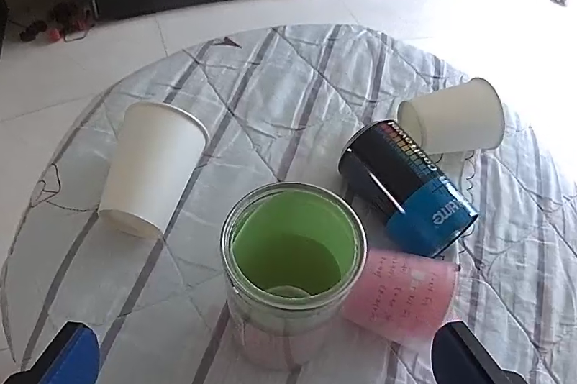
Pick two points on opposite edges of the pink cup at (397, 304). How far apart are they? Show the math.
True span: about 6.0 cm
Edge pixels: (383, 336), (420, 257)
Span in pixels = sqrt((420 - 383)^2 + (336 - 257)^2) = 87 px
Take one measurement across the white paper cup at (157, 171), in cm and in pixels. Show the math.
True span: about 5.9 cm
Edge pixels: (113, 156), (187, 182)
Span in pixels = sqrt((187 - 113)^2 + (182 - 156)^2) = 78 px
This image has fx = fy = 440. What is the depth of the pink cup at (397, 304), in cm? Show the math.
Distance from the camera = focal length * true span / span in pixels = 440 * 6.0 / 87 = 30.3 cm
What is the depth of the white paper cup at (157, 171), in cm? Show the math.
Distance from the camera = focal length * true span / span in pixels = 440 * 5.9 / 78 = 33.3 cm
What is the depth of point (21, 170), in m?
1.222
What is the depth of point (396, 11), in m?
1.757
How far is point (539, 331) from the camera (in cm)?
31.6
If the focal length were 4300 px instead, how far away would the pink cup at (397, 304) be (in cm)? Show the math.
Distance from the camera = focal length * true span / span in pixels = 4300 * 6.0 / 87 = 296.6 cm
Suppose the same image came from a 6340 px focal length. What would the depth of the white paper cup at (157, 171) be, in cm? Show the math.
Distance from the camera = focal length * true span / span in pixels = 6340 * 5.9 / 78 = 479.6 cm
